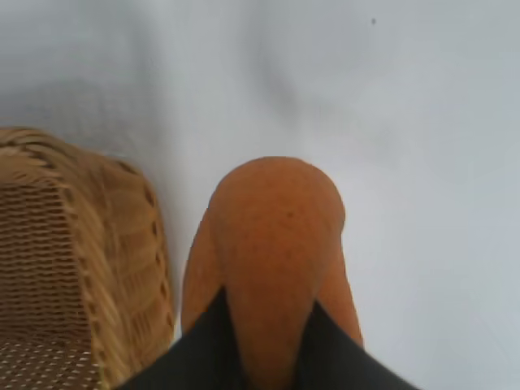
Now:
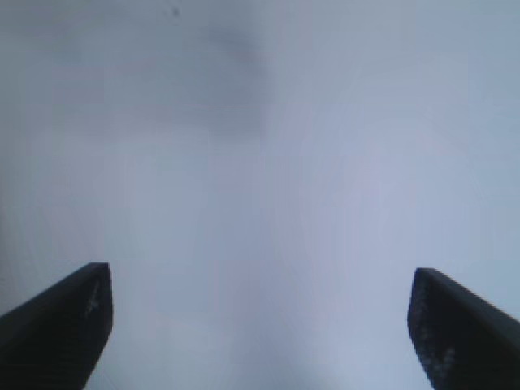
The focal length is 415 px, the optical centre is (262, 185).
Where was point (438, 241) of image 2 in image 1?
out of view
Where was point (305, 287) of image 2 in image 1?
out of view
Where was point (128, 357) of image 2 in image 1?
out of view
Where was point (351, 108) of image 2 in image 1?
out of view
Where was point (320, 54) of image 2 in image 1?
out of view
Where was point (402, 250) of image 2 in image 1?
out of view
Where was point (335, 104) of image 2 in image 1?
out of view
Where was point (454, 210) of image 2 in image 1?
out of view
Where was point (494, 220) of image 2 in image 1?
out of view
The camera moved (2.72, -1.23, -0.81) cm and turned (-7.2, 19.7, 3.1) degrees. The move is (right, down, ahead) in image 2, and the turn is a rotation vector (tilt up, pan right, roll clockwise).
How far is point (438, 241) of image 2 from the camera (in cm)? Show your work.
Same point in image 1: out of view, so can't triangulate
Depth by eye ≈ 26.1 cm
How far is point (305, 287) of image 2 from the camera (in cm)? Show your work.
Same point in image 1: out of view, so can't triangulate
Depth by eye ≈ 26.8 cm
